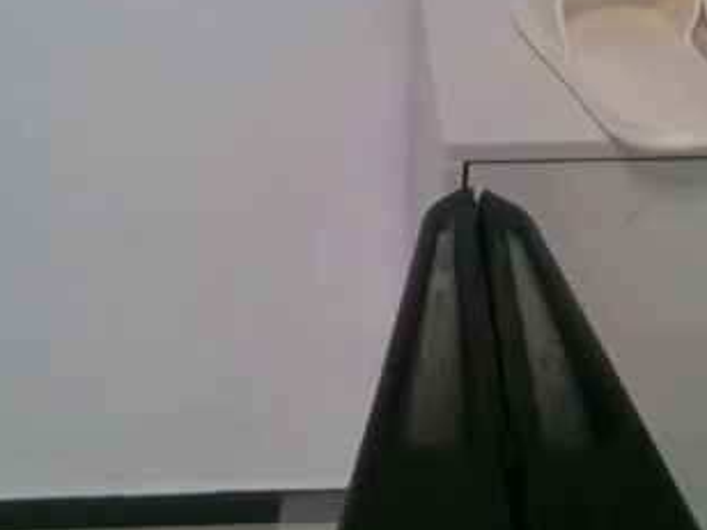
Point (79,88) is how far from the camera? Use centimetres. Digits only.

63.1

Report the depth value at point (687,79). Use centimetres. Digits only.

34.6

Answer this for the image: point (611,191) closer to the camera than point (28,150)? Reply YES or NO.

YES.

